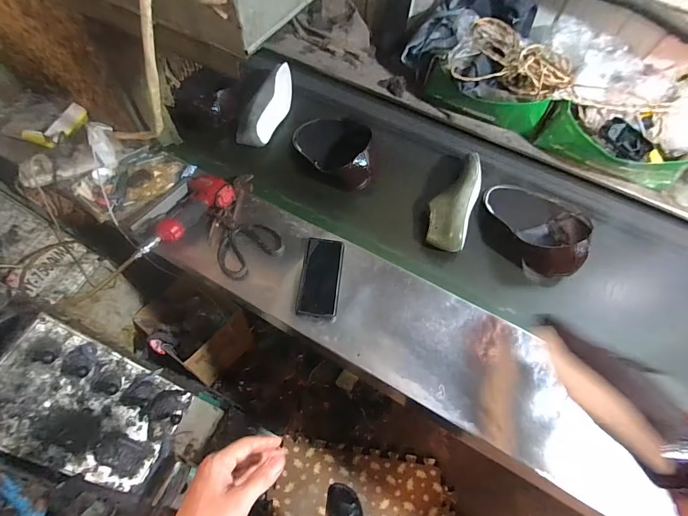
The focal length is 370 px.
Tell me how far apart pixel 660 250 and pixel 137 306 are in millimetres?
1502

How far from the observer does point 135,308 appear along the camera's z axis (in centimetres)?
123.1

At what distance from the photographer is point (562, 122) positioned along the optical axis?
915 mm

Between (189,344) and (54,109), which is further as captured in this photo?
(189,344)

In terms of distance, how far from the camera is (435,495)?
48.27 inches

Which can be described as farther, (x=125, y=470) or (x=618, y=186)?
(x=618, y=186)

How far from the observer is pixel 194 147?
0.964 metres

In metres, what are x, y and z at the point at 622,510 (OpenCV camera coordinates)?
(0.723, 0.665, 0.984)

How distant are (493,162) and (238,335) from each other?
1.121 meters

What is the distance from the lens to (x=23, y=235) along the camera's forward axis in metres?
0.915

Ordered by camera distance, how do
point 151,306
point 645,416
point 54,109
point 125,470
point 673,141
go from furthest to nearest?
1. point 151,306
2. point 54,109
3. point 673,141
4. point 125,470
5. point 645,416

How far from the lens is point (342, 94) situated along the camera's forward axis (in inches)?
42.44

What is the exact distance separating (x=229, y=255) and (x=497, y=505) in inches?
48.89

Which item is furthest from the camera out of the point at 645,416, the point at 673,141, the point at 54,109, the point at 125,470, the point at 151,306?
the point at 151,306

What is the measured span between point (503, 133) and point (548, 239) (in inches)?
12.30

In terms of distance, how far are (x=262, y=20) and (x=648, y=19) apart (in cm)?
85.8

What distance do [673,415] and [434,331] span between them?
33.7cm

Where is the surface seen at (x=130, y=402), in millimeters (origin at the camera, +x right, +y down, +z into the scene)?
(-454, 307, 735)

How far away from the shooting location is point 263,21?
493mm

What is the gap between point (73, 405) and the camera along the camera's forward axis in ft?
2.245

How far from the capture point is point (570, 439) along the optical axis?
1128 millimetres

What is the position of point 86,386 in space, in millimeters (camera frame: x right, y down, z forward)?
(-525, 262, 700)

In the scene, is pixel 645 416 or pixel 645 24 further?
pixel 645 24
